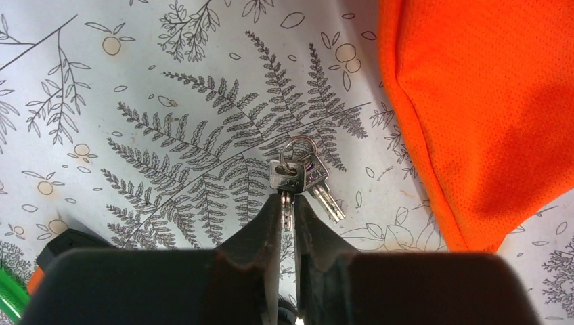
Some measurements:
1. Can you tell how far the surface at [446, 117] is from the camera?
Roughly 3.9 inches.
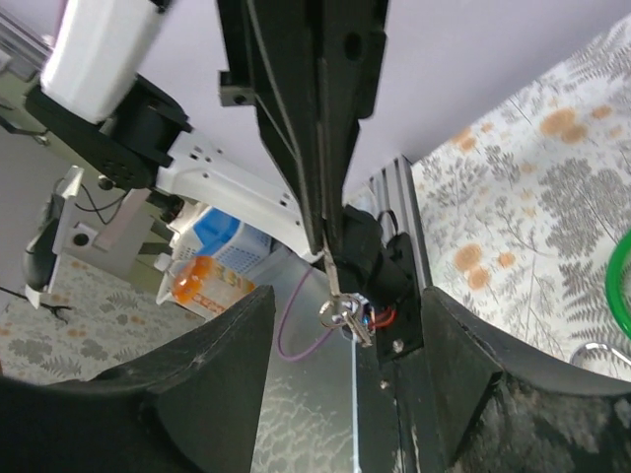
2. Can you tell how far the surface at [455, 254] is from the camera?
Roughly 21.4 inches.
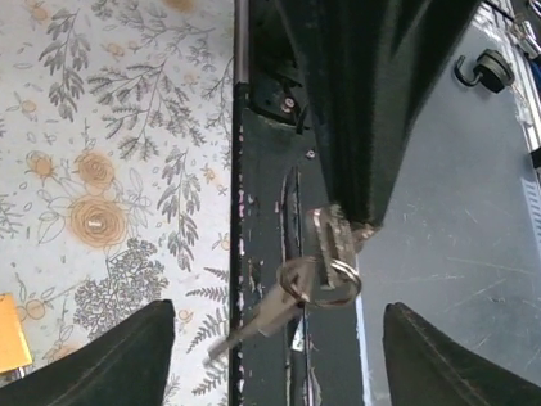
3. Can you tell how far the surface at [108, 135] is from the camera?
Roughly 17.1 inches.
